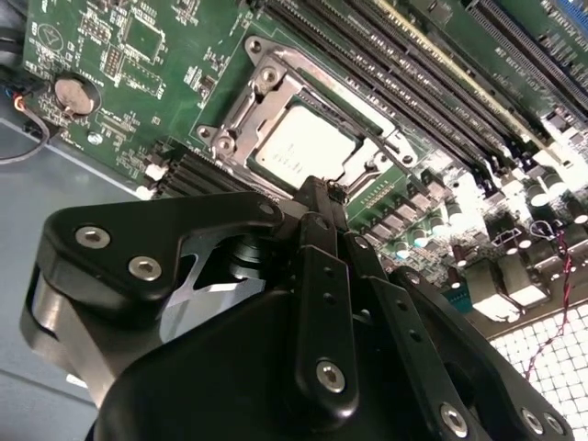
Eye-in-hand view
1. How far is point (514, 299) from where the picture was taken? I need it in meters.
~0.210 m
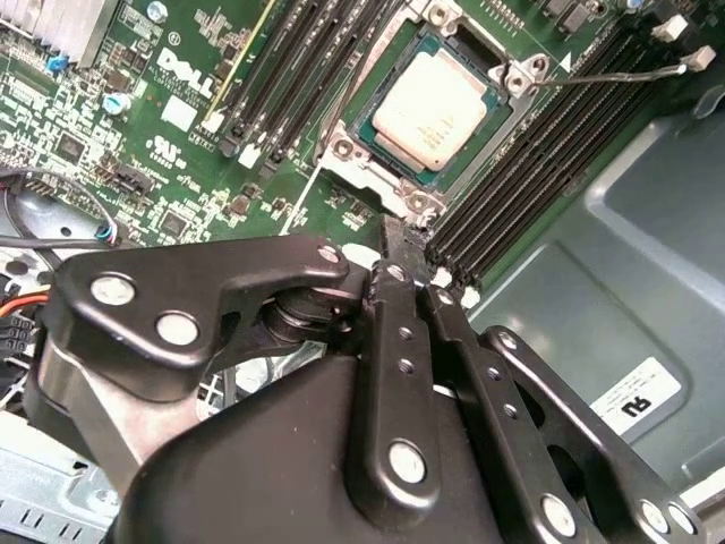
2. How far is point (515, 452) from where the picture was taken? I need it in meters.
~0.074 m
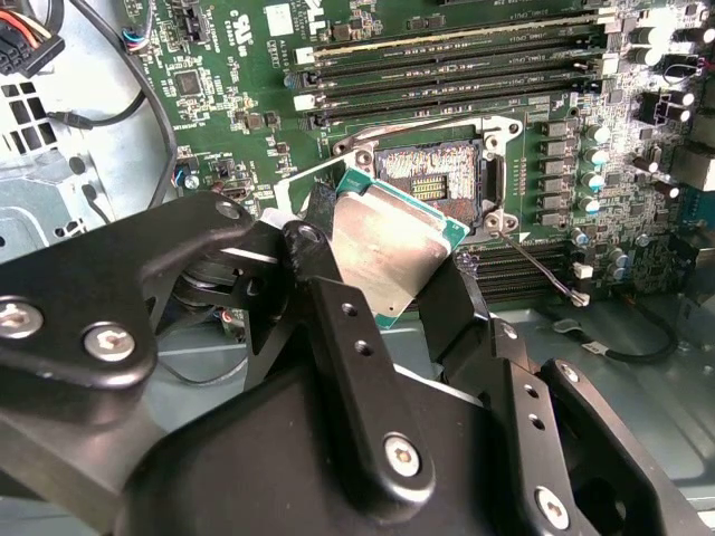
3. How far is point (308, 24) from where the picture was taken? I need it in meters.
~0.215 m
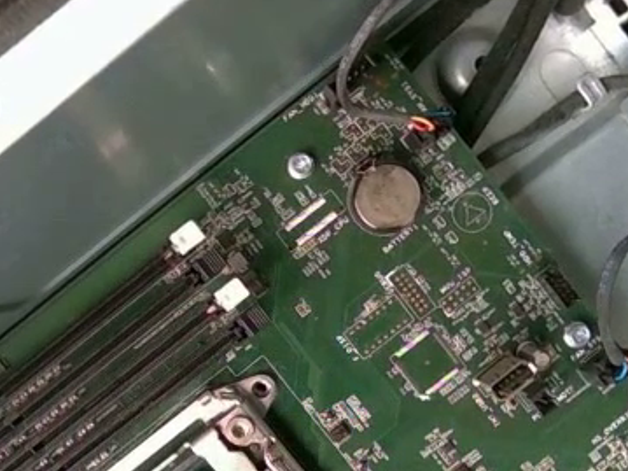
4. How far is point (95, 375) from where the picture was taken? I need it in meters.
~0.207 m
